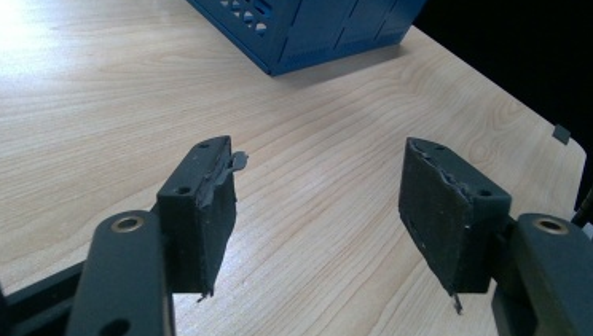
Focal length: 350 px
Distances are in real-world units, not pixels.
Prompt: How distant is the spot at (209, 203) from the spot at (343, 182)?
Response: It's about 182 mm.

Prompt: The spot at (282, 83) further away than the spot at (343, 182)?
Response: yes

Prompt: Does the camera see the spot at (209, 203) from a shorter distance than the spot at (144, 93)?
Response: yes

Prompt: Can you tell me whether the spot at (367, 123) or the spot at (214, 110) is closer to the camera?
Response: The spot at (214, 110) sits closer.

